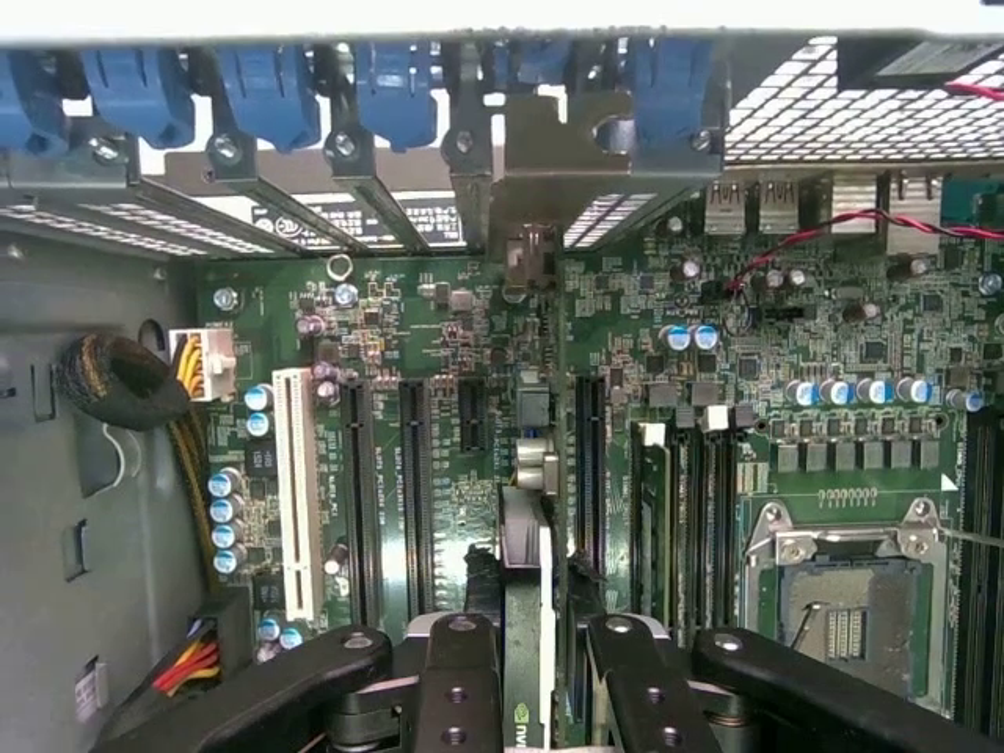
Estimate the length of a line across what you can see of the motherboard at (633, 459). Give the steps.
Real span ≈ 27.7 cm
Opposite edges: (208, 437), (970, 477)
Span in the image = √((970 − 208)² + (477 − 437)²) = 763 px
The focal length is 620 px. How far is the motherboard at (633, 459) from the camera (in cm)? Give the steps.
Depth = focal length × real span / span in the image = 620 × 27.7 / 763 = 22.5 cm
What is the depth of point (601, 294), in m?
0.22
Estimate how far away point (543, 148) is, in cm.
10.5
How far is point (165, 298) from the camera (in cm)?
20.6
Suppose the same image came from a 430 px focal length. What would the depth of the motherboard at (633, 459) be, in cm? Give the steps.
Depth = focal length × real span / span in the image = 430 × 27.7 / 763 = 15.6 cm
